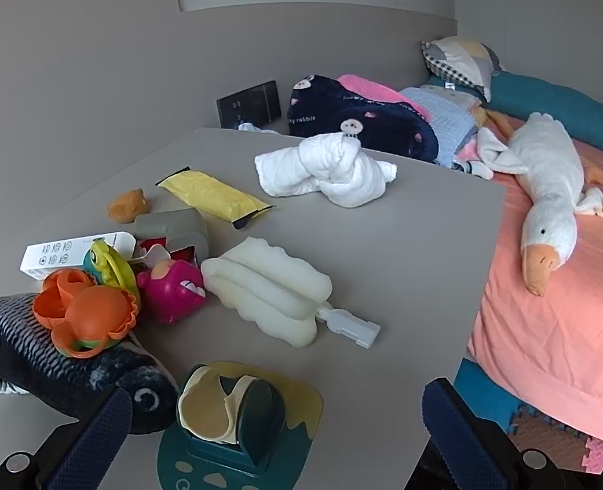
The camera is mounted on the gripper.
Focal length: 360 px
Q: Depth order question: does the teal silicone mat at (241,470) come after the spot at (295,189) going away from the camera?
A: no
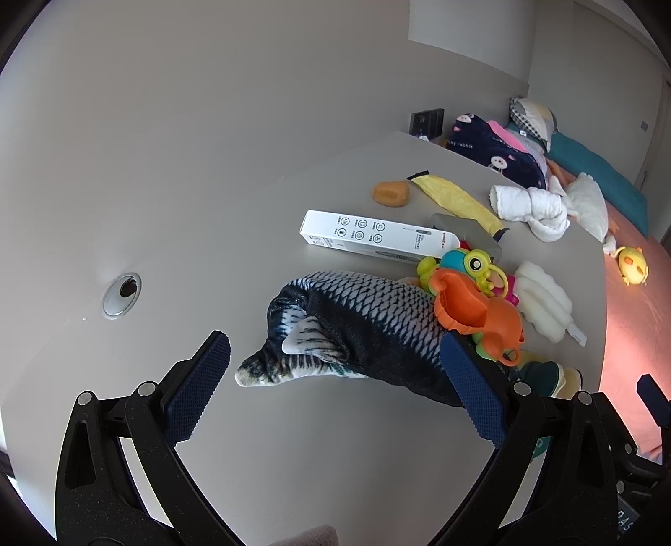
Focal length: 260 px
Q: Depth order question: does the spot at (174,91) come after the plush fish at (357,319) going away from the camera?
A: yes
